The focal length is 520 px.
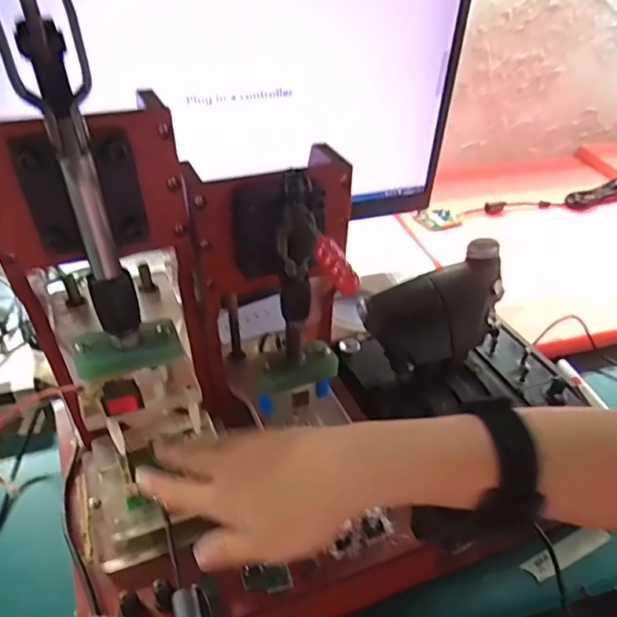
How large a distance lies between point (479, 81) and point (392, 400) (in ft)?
2.155

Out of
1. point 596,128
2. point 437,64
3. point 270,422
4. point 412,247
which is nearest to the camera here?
point 270,422

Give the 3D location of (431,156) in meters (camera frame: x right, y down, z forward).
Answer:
(0.156, -0.178, 0.707)

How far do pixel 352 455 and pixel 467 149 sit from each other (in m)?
0.840

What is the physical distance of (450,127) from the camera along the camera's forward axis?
99.1 cm

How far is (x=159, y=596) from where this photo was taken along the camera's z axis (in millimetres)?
297

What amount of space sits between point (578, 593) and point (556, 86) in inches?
33.43

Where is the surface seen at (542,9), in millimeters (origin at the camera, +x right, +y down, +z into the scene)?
(354, -429, 892)

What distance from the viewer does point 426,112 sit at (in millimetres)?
688

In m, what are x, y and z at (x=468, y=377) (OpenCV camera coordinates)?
(0.153, 0.071, 0.491)

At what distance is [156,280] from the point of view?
39.8 centimetres

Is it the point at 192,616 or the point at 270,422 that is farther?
the point at 270,422

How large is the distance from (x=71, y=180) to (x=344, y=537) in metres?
0.270

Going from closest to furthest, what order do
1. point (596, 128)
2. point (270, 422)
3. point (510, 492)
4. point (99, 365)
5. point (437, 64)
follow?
point (510, 492)
point (99, 365)
point (270, 422)
point (437, 64)
point (596, 128)

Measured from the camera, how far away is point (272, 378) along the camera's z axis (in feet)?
1.218

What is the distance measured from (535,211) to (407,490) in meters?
0.718

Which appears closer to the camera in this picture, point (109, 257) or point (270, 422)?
point (109, 257)

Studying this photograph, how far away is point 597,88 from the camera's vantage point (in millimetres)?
1019

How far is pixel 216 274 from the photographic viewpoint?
362 millimetres

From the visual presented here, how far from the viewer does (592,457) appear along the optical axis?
10.83 inches

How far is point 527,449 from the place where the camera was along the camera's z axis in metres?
0.263

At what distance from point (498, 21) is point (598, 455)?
2.638 feet
